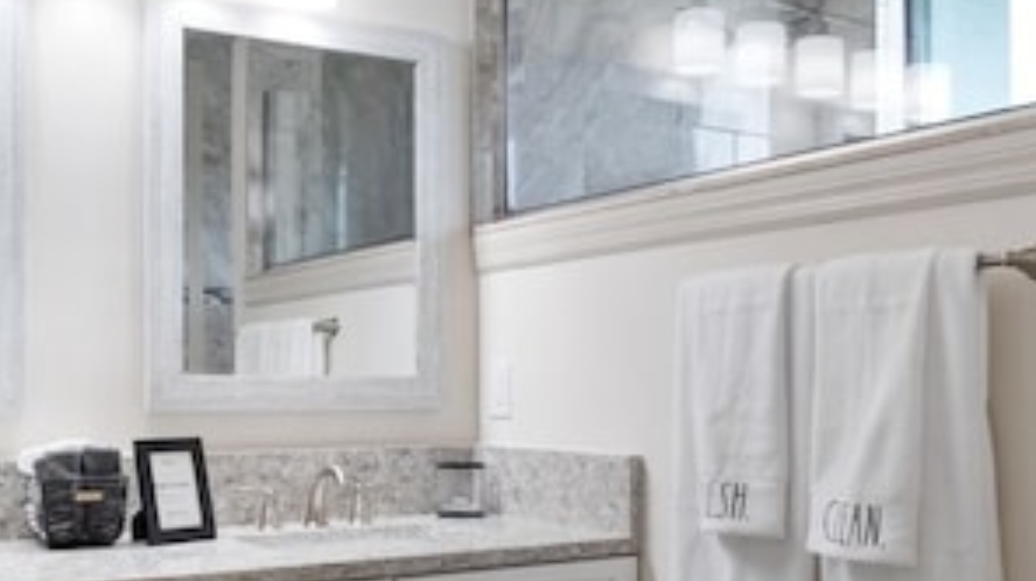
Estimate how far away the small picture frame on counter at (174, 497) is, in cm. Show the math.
Edge pixels: (174, 437), (174, 543)
Real size ≈ 20.3 cm
Size in the image = 543 - 437 = 106 px
Focal length ≈ 1250 px
Distance = focal length * real size / size in the image = 1250 * 20.3 / 106 = 239.4 cm
